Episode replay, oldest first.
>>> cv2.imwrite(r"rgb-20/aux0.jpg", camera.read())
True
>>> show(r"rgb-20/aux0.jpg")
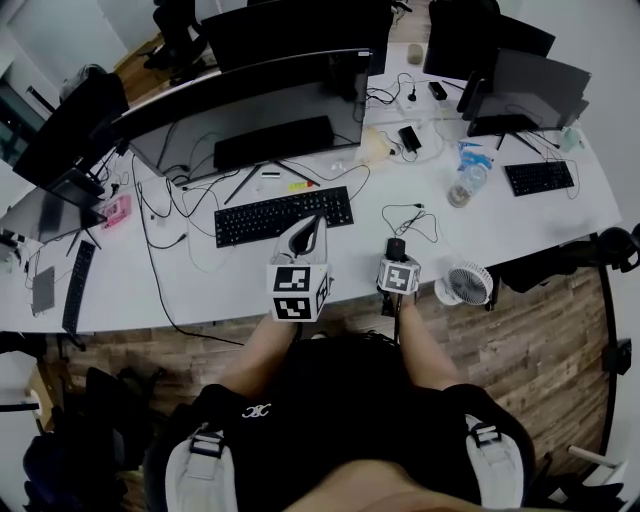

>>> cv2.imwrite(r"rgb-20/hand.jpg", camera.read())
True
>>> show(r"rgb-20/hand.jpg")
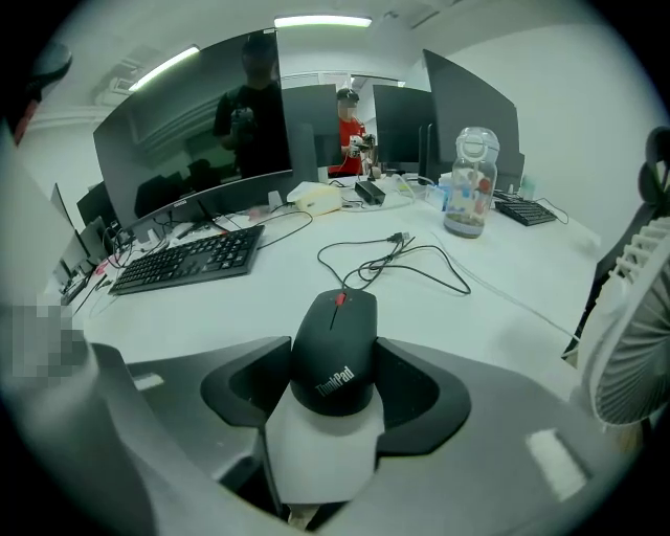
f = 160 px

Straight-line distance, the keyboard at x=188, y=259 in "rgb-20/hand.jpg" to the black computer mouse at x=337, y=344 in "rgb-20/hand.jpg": 296 millimeters.
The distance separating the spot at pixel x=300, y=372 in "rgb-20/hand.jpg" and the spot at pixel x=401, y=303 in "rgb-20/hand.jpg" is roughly 113 millimeters.
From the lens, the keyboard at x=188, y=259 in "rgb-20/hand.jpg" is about 218 millimeters away.
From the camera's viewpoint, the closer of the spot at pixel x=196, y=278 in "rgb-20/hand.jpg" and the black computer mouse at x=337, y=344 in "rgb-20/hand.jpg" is the black computer mouse at x=337, y=344 in "rgb-20/hand.jpg".
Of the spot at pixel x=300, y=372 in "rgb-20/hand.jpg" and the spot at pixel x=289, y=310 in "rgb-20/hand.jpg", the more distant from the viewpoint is the spot at pixel x=289, y=310 in "rgb-20/hand.jpg".
